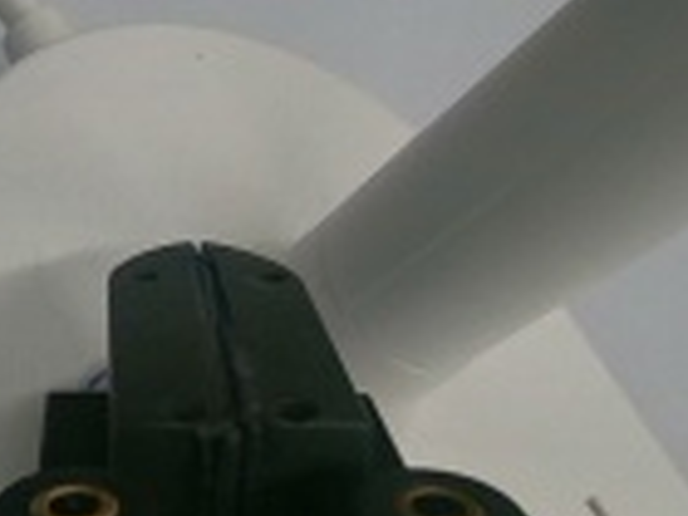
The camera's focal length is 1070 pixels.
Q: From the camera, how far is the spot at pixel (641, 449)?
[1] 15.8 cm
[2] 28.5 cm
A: 1
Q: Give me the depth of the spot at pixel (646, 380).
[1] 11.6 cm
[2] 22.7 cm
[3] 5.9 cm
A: 2
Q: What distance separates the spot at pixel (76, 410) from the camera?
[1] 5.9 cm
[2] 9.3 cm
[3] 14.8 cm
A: 2
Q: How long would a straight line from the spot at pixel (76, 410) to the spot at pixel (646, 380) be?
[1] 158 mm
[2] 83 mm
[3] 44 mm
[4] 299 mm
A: 1
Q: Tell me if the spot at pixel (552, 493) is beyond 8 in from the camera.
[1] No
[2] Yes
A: 1
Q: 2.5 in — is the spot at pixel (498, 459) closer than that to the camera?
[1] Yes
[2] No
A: 2
